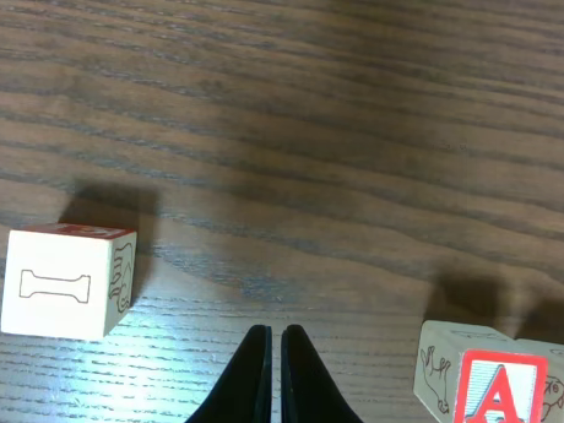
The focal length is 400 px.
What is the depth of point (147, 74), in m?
0.15
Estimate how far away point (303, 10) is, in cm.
15.0
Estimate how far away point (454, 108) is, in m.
0.16
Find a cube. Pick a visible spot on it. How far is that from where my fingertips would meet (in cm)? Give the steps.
Where the fingertips would meet: at (270, 345), depth: about 9.5 cm
Cube: at (70, 260), depth: about 11.5 cm
Forward = object depth - fingertip depth = 11.5 - 9.5 = 2.0 cm
Right of the fingertips: about -5.8 cm
Down from the fingertips: about -1.7 cm
Distance = sqrt(forward^2 + right^2 + down^2) = sqrt(2.0^2 + (-5.8)^2 + (-1.7)^2) = 6.4 cm
